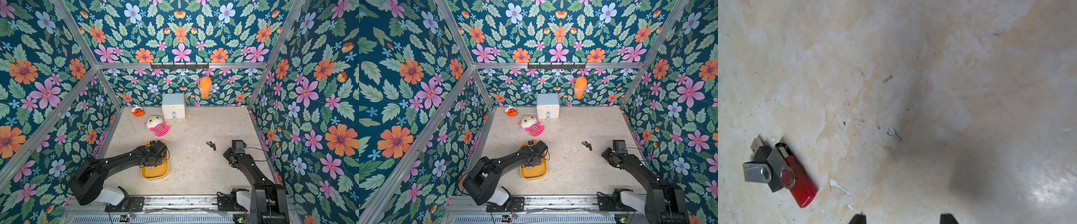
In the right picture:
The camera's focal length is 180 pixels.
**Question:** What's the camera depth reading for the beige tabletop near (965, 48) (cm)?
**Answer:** 10.3 centimeters

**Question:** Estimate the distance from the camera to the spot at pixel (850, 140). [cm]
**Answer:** 13.3 centimeters

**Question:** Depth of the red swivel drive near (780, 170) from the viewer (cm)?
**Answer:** 14.7 centimeters

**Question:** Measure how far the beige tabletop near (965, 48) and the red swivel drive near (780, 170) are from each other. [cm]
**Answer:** 16.4 centimeters

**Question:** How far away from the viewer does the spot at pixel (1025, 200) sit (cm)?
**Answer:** 9.4 centimeters

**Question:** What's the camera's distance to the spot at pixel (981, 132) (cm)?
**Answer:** 10.1 centimeters

